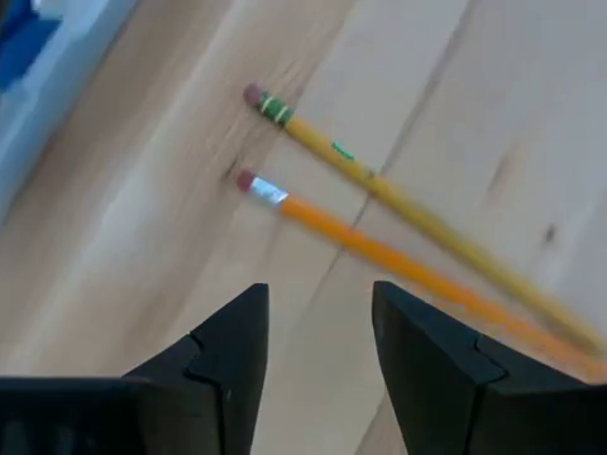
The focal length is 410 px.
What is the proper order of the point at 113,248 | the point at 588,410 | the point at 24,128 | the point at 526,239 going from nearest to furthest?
the point at 588,410 → the point at 24,128 → the point at 113,248 → the point at 526,239

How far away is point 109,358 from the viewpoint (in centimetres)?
15.4

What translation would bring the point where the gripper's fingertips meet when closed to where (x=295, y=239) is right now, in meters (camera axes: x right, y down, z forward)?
(-0.009, -0.015, 0.057)

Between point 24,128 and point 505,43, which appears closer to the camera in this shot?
point 24,128

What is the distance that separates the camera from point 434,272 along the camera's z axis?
0.172 meters

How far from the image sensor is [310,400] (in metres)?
0.162

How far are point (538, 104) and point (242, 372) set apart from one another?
0.180 m

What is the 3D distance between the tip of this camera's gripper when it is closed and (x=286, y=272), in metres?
0.057

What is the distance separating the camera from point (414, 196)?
0.174 metres

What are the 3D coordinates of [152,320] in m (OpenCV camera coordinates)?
(-0.059, 0.036, 0.157)

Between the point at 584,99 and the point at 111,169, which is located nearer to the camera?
the point at 111,169

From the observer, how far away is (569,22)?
190 millimetres

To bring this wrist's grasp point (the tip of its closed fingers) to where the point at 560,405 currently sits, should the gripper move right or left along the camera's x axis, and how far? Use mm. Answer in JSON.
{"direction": "right", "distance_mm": 22}

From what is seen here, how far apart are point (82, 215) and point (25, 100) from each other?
1.85 inches

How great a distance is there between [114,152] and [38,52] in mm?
42

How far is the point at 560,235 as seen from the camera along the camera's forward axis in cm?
18.0

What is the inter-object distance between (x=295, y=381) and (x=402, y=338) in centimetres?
8.9

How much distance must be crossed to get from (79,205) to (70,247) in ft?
0.055

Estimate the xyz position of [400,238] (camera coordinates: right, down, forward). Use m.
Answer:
(0.040, 0.004, 0.172)

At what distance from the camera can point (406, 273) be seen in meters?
0.170

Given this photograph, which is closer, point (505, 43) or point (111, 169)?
point (111, 169)

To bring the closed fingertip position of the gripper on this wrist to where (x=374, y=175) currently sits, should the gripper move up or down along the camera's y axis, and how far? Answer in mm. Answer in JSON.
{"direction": "up", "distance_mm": 42}

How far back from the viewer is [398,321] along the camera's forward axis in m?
0.086

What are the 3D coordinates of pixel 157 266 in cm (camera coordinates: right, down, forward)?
(-5.8, 1.5, 15.9)

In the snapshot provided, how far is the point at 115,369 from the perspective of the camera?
0.505ft

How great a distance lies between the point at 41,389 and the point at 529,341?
186 millimetres

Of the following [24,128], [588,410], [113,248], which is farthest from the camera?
[113,248]
